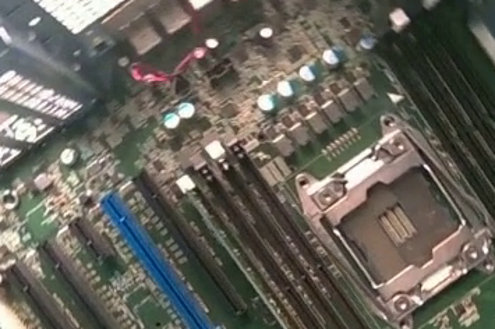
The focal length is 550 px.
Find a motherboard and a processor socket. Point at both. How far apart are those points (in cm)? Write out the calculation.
Motherboard: at (324, 213), depth ≈ 29.0 cm
Processor socket: at (398, 213), depth ≈ 29.8 cm
Difference across the image ≈ 4.1 cm
Depth difference = 29.8 - 29.0 = 0.8 cm
Straight-line distance = sqrt(difference across the image^2 + depth difference^2) = sqrt(4.1^2 + 0.8^2) = 4.2 cm
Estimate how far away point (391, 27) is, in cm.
28.4
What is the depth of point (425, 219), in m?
0.296
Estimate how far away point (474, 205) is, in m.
0.295
